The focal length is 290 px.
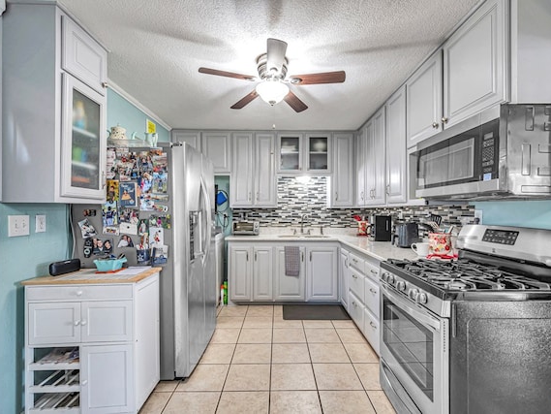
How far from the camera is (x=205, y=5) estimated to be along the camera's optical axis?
5.22 feet

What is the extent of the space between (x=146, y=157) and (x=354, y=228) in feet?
10.4

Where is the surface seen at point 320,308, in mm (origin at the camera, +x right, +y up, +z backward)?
(570, -1293, -3625)

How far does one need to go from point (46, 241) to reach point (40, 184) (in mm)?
474

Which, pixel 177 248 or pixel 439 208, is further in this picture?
pixel 439 208

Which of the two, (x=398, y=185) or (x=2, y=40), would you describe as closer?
(x=2, y=40)

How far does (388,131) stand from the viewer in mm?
2863

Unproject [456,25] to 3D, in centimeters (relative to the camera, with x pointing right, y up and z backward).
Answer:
(110, 110, -171)

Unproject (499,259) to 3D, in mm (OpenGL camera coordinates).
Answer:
(1268, -296, -1587)

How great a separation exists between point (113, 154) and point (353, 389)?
2.39 metres

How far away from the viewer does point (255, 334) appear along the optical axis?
292cm

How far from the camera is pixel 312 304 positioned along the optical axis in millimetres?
3766

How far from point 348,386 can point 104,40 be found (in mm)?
2936

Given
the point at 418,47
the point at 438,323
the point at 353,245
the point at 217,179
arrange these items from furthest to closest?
the point at 217,179
the point at 353,245
the point at 418,47
the point at 438,323

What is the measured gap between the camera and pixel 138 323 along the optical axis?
1765 mm

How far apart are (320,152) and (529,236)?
2925 millimetres

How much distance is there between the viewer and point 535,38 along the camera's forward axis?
127 cm

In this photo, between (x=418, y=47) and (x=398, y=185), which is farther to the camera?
(x=398, y=185)

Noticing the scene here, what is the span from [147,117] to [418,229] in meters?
3.21

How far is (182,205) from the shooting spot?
2.12m

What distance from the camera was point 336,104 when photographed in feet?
9.90

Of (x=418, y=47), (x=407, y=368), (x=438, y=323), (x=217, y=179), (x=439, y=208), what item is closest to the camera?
(x=438, y=323)

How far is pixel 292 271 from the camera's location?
3.70 metres
